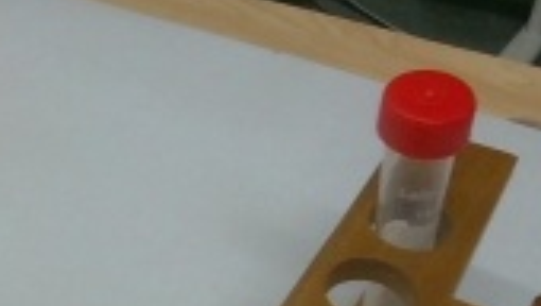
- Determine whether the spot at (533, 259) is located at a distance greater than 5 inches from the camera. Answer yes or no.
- Yes
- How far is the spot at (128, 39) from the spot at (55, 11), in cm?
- The 3D distance between the spot at (128, 39) and the spot at (55, 11) comes to 7.3 centimetres.
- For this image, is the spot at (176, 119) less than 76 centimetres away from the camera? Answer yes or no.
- Yes
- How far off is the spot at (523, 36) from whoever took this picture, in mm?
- The depth of the spot at (523, 36) is 1696 millimetres.
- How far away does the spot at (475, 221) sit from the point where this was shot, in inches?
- From the lens, the spot at (475, 221) is about 8.0 inches away.
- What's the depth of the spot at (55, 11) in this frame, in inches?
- The spot at (55, 11) lies at roughly 19.2 inches from the camera.
